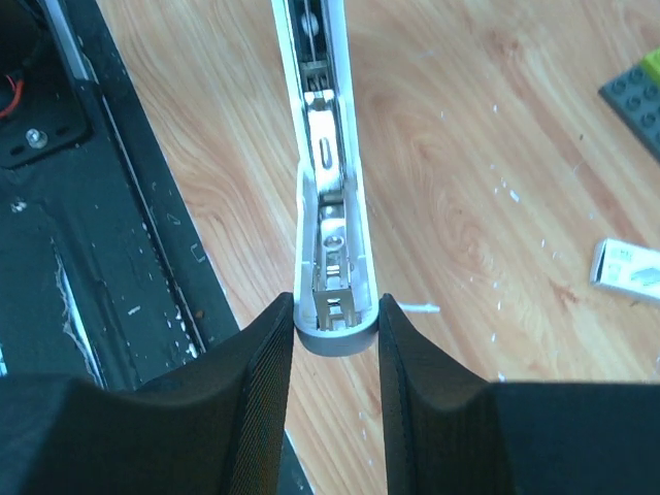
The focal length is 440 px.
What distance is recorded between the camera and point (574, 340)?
10.96 inches

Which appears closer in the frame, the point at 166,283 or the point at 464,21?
the point at 166,283

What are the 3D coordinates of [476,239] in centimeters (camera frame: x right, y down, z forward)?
(10.2, -0.5, 30.1)

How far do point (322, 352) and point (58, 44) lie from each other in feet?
1.199

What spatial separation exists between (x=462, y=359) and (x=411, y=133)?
16.4 centimetres

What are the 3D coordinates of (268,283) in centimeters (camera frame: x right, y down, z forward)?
(-4.1, 2.4, 30.6)

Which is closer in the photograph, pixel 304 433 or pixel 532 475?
pixel 532 475

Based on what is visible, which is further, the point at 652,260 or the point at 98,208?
the point at 98,208

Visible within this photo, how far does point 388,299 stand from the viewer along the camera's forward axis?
136mm

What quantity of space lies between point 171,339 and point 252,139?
0.153 meters

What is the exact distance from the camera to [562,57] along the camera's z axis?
1.079ft

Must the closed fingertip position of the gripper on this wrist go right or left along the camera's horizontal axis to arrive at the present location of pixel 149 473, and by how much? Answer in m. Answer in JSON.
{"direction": "left", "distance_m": 0.024}

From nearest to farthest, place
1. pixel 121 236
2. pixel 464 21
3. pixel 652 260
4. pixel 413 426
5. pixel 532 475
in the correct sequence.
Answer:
pixel 532 475 → pixel 413 426 → pixel 652 260 → pixel 121 236 → pixel 464 21

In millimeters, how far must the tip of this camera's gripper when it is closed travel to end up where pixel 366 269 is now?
15

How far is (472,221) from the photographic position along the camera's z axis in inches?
11.96

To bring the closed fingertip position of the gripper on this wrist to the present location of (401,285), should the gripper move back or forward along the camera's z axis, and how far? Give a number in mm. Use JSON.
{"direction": "forward", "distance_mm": 148}

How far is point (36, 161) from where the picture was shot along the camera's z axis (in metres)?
0.338

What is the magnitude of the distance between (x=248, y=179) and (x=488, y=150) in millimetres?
176

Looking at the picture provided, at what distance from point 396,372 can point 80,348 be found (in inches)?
11.04

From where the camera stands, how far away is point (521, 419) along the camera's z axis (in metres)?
0.033

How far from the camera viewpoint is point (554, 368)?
0.275 metres

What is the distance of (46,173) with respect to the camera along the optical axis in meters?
0.337

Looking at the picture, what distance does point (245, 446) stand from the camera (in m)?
0.085

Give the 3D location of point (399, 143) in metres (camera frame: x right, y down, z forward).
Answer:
(0.052, -0.076, 0.323)

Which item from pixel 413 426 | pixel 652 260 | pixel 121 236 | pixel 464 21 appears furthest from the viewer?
pixel 464 21

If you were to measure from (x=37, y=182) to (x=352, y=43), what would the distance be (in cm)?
25.8

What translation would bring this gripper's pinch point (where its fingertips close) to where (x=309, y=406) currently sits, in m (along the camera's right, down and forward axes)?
(-0.015, 0.083, 0.134)
